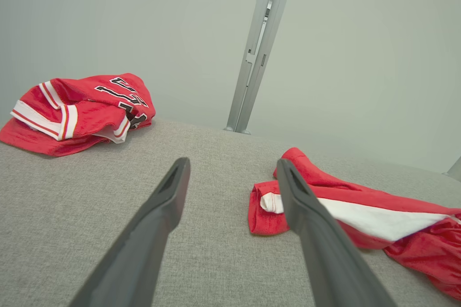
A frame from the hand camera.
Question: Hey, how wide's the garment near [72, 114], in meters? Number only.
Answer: 0.105

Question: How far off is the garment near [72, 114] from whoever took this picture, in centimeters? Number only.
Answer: 28.9

